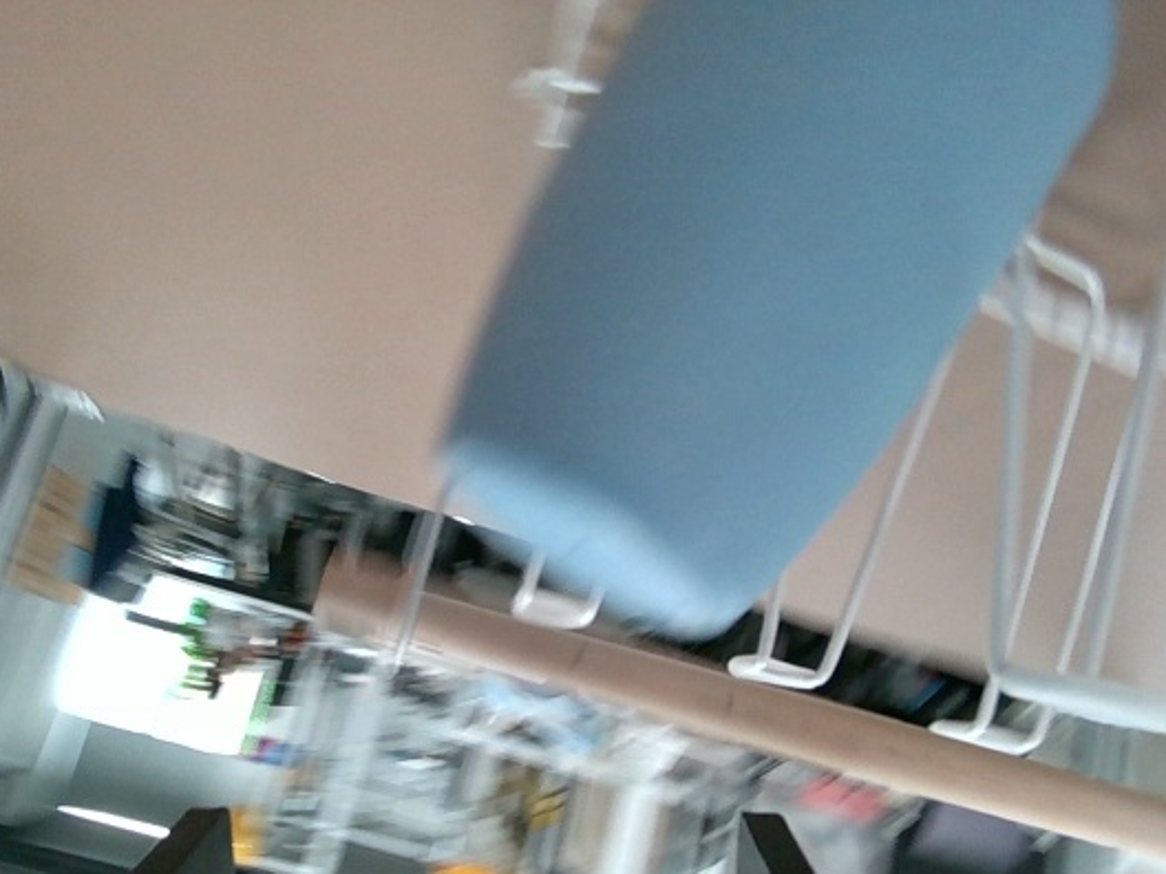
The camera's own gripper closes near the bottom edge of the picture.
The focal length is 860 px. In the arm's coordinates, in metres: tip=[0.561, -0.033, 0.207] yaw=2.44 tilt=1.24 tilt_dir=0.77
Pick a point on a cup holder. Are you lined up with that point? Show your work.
Cup holder: at (1063, 698)
Going straight down, the gripper lands at: (554, 619)
Error right in the image ≈ 0.089 m
Error up in the image ≈ 0.025 m (as if seen from straight overhead; perspective puts the point's pixel below the landing spot)
Image right, in the arm's axes = (cos(yaw), sin(yaw)) = (cos(2.44), sin(2.44)) = (-0.764, 0.645)
Image up, in the arm's axes = (-sin(yaw), cos(yaw)) = (-0.645, -0.764)
Move = error right * image right + error up * image up = 0.089 * (-0.764, 0.645) + 0.025 * (-0.645, -0.764) = (-0.084, 0.038) m
Goal = tip + move = (0.561, -0.033) + (-0.084, 0.038) = (0.477, 0.005) m
Length of the move = sqrt((-0.084)^2 + 0.038^2) = 0.092 m
Lined up (within 0.02 m)? 0.092 >= 0.02, so no
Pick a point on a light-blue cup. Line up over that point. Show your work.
Light-blue cup: at (778, 288)
Going straight down, the gripper lands at: (554, 619)
Error right in the image ≈ 0.021 m
Error up in the image ≈ 0.052 m
Image right, in the arm's axes = (cos(yaw), sin(yaw)) = (cos(2.44), sin(2.44)) = (-0.764, 0.645)
Image up, in the arm's axes = (-sin(yaw), cos(yaw)) = (-0.645, -0.764)
Move = error right * image right + error up * image up = 0.021 * (-0.764, 0.645) + 0.052 * (-0.645, -0.764) = (-0.050, -0.026) m
Goal = tip + move = (0.561, -0.033) + (-0.050, -0.026) = (0.511, -0.059) m
Length of the move = sqrt((-0.050)^2 + (-0.026)^2) = 0.056 m
Lined up before moving (within 0.02 m)? 0.056 >= 0.02, so no
